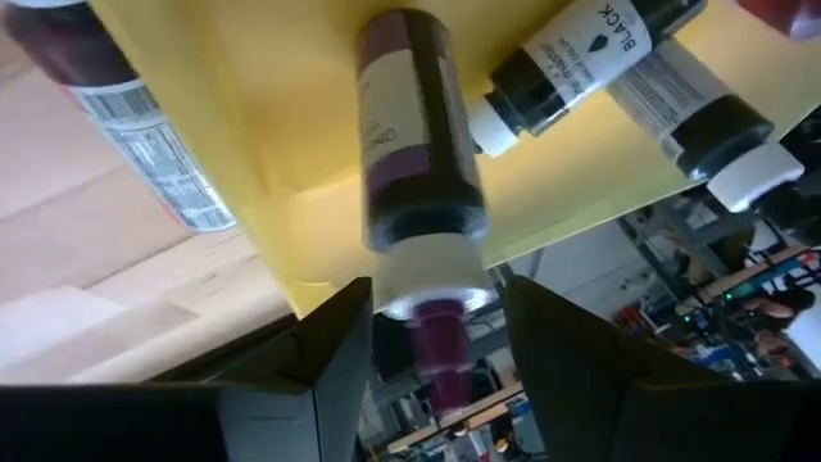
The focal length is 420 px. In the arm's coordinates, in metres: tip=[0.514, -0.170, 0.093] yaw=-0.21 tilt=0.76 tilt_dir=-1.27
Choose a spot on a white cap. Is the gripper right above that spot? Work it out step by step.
White cap: pixel (434, 271)
Spot straight below the gripper: (326, 81)
Error right in the picture ≈ -0.003 m
Error up in the picture ≈ 0.011 m (measured parallel to the ground, though from here the point appears below the landing spot)
Picture right, in the arm's axes = (cos(yaw), sin(yaw)) = (cos(-0.21), sin(-0.21)) = (0.978, -0.208)
Picture up, in the arm's axes = (-sin(yaw), cos(yaw)) = (0.208, 0.978)
Move = error right × picture right + error up × picture up = -0.003 × (0.978, -0.208) + 0.011 × (0.208, 0.978) = (-0.001, 0.011) m
New position = tip + move = (0.514, -0.170) + (-0.001, 0.011) = (0.513, -0.159) m
Distance to move = √((-0.001)² + 0.011²) = 0.011 m
Lined up (within 0.02 m)? 0.011 < 0.02, so yes
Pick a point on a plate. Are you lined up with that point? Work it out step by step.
Plate: pixel (258, 103)
Spot straight below the gripper: (326, 81)
Error right in the picture ≈ -0.026 m
Error up in the picture ≈ -0.001 m
Picture right, in the arm's axes = (cos(yaw), sin(yaw)) = (cos(-0.21), sin(-0.21)) = (0.978, -0.208)
Picture up, in the arm's axes = (-sin(yaw), cos(yaw)) = (0.208, 0.978)
Move = error right × picture right + error up × picture up = -0.026 × (0.978, -0.208) + (-0.001) × (0.208, 0.978) = (-0.026, 0.004) m
New position = tip + move = (0.514, -0.170) + (-0.026, 0.004) = (0.488, -0.166) m
Distance to move = √((-0.026)² + 0.004²) = 0.026 m
Lined up (within 0.02 m)? 0.026 ≥ 0.02, so no
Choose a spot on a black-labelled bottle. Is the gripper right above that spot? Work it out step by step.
Black-labelled bottle: pixel (577, 58)
Spot straight below the gripper: (326, 81)
Error right in the picture ≈ 0.089 m
Error up in the picture ≈ 0.004 m
Picture right, in the arm's axes = (cos(yaw), sin(yaw)) = (cos(-0.21), sin(-0.21)) = (0.978, -0.208)
Picture up, in the arm's axes = (-sin(yaw), cos(yaw)) = (0.208, 0.978)
Move = error right × picture right + error up × picture up = 0.089 × (0.978, -0.208) + 0.004 × (0.208, 0.978) = (0.088, -0.015) m
New position = tip + move = (0.514, -0.170) + (0.088, -0.015) = (0.602, -0.185) m
Distance to move = √(0.088² + (-0.015)²) = 0.089 m
Lined up (within 0.02 m)? 0.089 ≥ 0.02, so no
